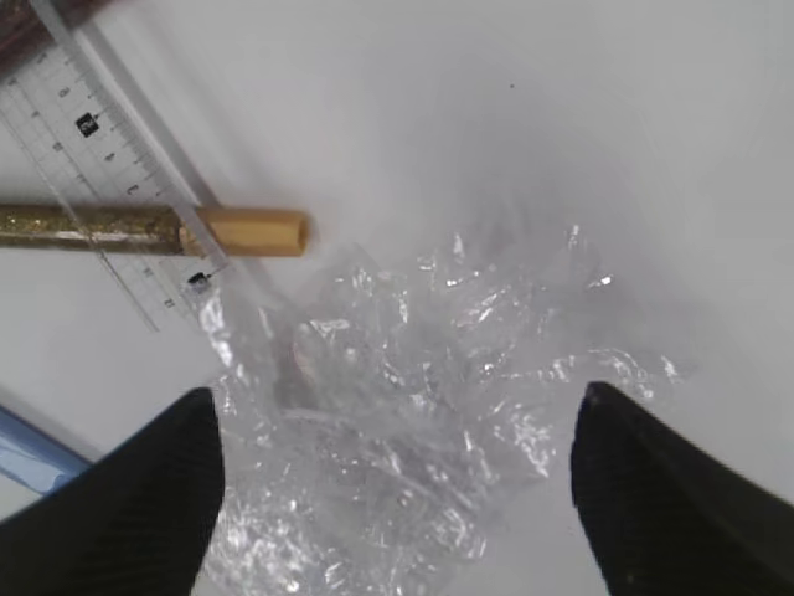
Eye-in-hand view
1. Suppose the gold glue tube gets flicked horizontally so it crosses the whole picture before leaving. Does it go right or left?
right
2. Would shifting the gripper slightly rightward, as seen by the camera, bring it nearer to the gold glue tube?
no
